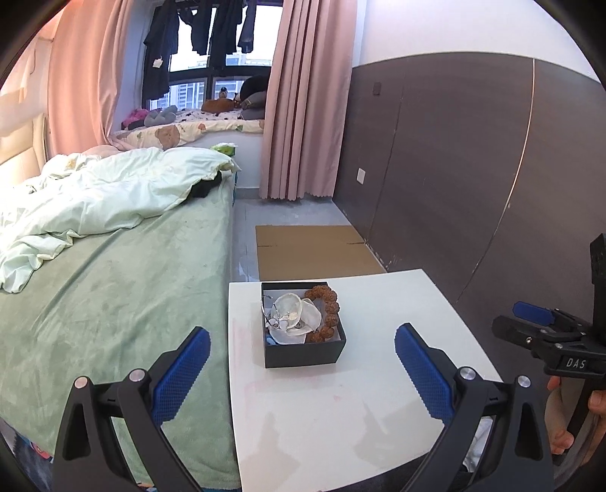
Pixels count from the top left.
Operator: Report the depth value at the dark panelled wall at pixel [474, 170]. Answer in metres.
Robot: 0.64
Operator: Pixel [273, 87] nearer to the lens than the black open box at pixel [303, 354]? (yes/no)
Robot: no
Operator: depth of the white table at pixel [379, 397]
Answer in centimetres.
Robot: 27
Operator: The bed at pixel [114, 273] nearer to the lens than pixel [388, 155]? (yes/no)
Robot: yes
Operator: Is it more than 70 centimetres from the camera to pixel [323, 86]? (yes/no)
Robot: yes
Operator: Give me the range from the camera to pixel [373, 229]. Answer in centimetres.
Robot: 139
